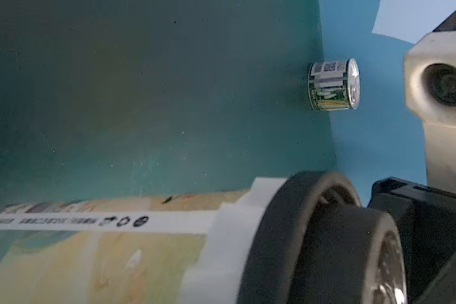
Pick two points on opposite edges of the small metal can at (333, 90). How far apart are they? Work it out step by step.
Physical span ≈ 6.3 cm
Opposite edges: (332, 61), (335, 109)
Span in pixels = sqrt((335 - 332)^2 + (109 - 61)^2) = 48 px
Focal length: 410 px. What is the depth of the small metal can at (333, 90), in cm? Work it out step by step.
Depth = focal length * physical span / span in pixels = 410 * 6.3 / 48 = 53.8 cm
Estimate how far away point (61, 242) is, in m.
0.117
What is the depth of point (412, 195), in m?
0.195
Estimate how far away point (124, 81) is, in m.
0.261
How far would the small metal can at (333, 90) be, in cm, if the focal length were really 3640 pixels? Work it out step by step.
Depth = focal length * physical span / span in pixels = 3640 * 6.3 / 48 = 477.8 cm
